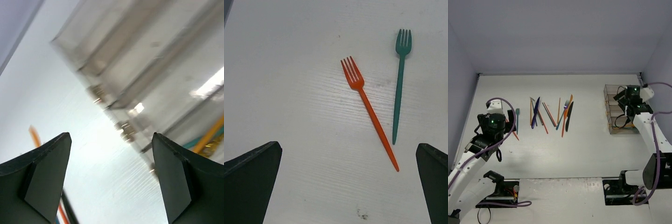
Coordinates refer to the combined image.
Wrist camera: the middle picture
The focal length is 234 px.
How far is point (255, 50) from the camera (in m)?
0.37
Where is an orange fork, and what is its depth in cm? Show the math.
Position in the image: (370, 111)
Edges: (344, 58), (399, 167)
Size in the image = sqrt((399 - 344)^2 + (167 - 58)^2) = 122 px
True size ≈ 17.7 cm
Depth = focal length * true size / size in the image = 234 * 17.7 / 122 = 33.9 cm
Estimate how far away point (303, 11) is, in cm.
37.4
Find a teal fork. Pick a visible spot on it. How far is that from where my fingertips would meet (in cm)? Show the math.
Where the fingertips would meet: at (348, 147), depth ≈ 14.9 cm
Teal fork: at (400, 81), depth ≈ 33.7 cm
Forward = object depth - fingertip depth = 33.7 - 14.9 = 18.8 cm
Right of the fingertips ≈ 6.8 cm
Down from the fingertips ≈ -7.4 cm
Distance = sqrt(forward^2 + right^2 + down^2) = sqrt(18.8^2 + 6.8^2 + (-7.4)^2) = 21.3 cm
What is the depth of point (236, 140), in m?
0.34
